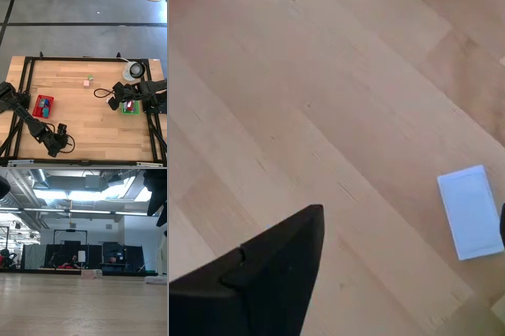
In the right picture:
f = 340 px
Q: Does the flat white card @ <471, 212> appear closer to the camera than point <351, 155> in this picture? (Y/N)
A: Y
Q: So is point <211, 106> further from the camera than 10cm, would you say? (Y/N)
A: Y
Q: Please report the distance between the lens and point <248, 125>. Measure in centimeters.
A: Looks like 31.6cm.
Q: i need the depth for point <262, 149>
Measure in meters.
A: It's 0.308m away.
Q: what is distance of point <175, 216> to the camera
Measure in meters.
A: 0.329m, roughly.
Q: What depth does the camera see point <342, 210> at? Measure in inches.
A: 10.9in, roughly.
